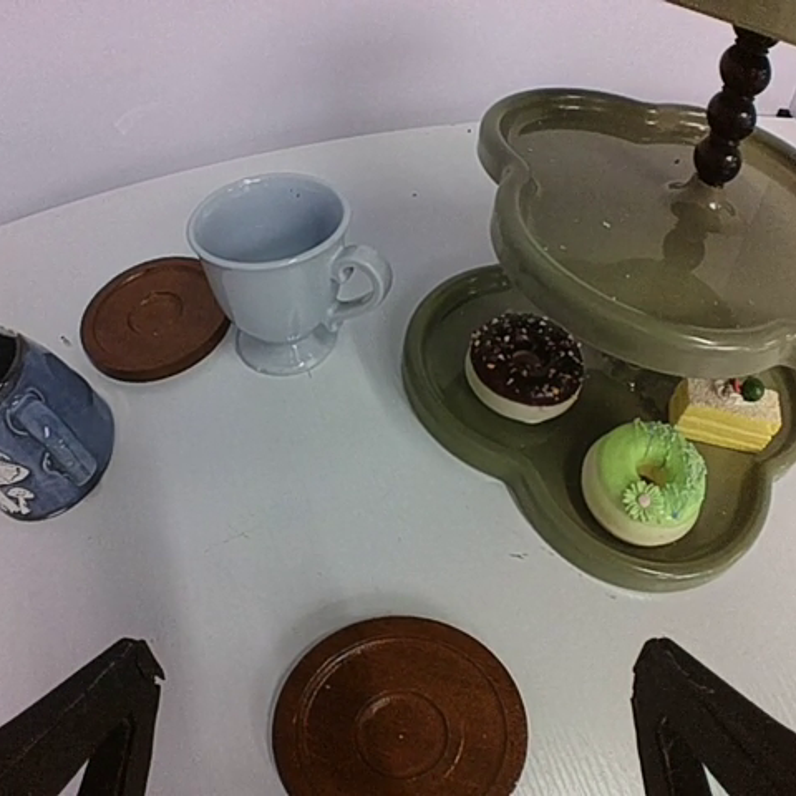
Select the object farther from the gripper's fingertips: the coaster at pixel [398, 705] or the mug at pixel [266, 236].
The mug.
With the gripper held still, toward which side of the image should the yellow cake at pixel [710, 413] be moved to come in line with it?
Left.
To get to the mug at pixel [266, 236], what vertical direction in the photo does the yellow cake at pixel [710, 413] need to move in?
Up.
